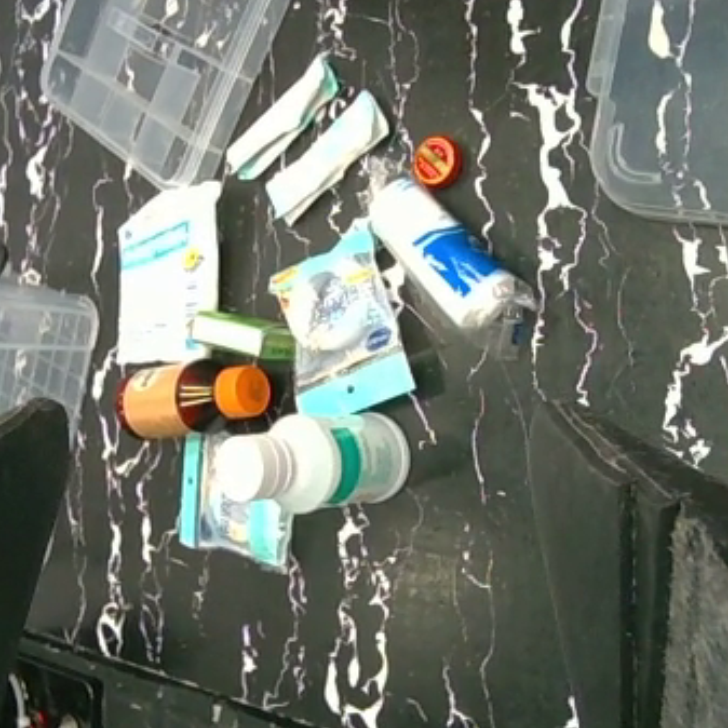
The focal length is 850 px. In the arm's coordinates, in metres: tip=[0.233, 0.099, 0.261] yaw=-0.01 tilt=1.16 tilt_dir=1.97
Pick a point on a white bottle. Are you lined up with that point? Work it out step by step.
White bottle: pixel (314, 461)
Going straight down, the gripper lands at: (723, 415)
Gap right in the image: about -0.155 m
Gap up in the image: about -0.021 m
Image right, in the arm's axes = (cos(yaw), sin(yaw)) = (cos(-0.01), sin(-0.01)) = (1.000, -0.010)
Image up, in the arm's axes = (-sin(yaw), cos(yaw)) = (0.010, 1.000)
Move = gap right * image right + gap up * image up = -0.155 * (1.000, -0.010) + (-0.021) * (0.010, 1.000) = (-0.155, -0.019) m
Target = tip + move = (0.233, 0.099) + (-0.155, -0.019) = (0.078, 0.080) m
Length of the move = sqrt((-0.155)^2 + (-0.019)^2) = 0.156 m
Lined up (within 0.02 m)? 0.156 >= 0.02, so no
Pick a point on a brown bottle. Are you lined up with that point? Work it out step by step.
Brown bottle: pixel (165, 400)
Going straight down, the gripper lands at: (723, 415)
Gap right in the image: about -0.289 m
Gap up in the image: about 0.009 m
Image right, in the arm's axes = (cos(yaw), sin(yaw)) = (cos(-0.01), sin(-0.01)) = (1.000, -0.010)
Image up, in the arm's axes = (-sin(yaw), cos(yaw)) = (0.010, 1.000)
Move = gap right * image right + gap up * image up = -0.289 * (1.000, -0.010) + 0.009 * (0.010, 1.000) = (-0.289, 0.012) m
Target = tip + move = (0.233, 0.099) + (-0.289, 0.012) = (-0.056, 0.111) m
Length of the move = sqrt((-0.289)^2 + 0.012^2) = 0.289 m
Lined up (within 0.02 m)? 0.289 >= 0.02, so no
